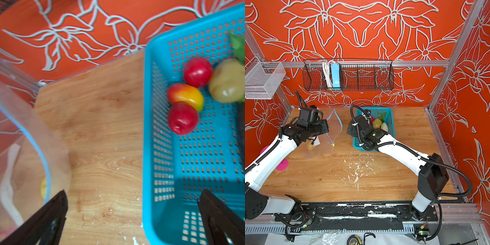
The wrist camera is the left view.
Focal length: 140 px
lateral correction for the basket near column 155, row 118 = right
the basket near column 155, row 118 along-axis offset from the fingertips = 0.165 meters
